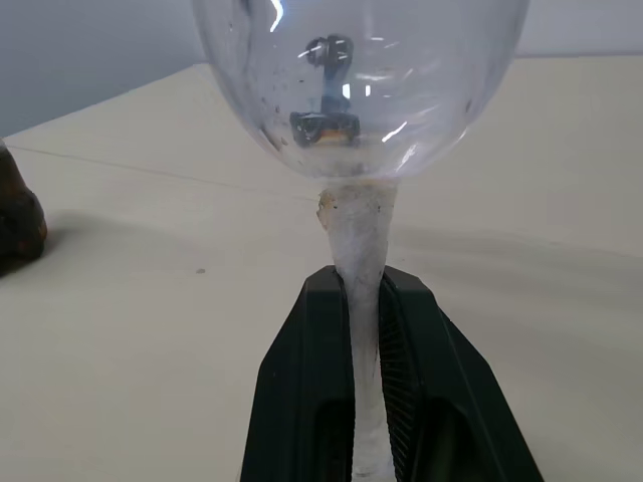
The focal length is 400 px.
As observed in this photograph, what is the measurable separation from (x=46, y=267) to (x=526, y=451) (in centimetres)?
29.5

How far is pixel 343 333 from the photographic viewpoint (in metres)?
0.067

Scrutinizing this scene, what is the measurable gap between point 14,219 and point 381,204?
10.06 inches

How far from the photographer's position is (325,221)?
0.085m

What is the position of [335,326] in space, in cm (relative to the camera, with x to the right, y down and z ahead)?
(0.3, 1.5, 6.8)

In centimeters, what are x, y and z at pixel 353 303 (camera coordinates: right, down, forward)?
(0.8, 1.4, 8.6)

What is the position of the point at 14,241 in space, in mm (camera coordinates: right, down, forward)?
(-190, 0, 249)

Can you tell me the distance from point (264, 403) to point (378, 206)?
4.4 cm

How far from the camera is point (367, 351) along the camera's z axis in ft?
0.290

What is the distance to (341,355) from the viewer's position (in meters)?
0.063

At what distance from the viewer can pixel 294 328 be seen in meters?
0.069

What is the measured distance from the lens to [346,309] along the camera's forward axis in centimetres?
7.6

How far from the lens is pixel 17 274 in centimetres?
26.1

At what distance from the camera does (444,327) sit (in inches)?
2.74

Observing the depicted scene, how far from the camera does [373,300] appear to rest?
8.6cm

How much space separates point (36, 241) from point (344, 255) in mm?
263
